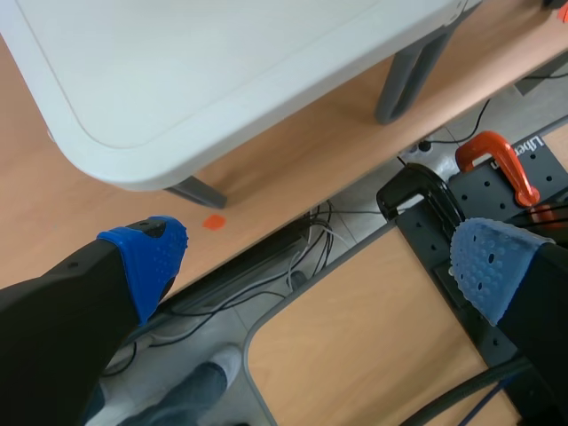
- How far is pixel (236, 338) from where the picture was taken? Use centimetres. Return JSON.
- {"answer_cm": 113.8}
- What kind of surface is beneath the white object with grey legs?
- It stands on a light wooden tabletop.
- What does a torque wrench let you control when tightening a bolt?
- How much twisting force is applied
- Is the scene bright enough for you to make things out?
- Yes, the scene is well lit, though your gripper's dark parts show little detail.
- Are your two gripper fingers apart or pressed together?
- They are wide apart.
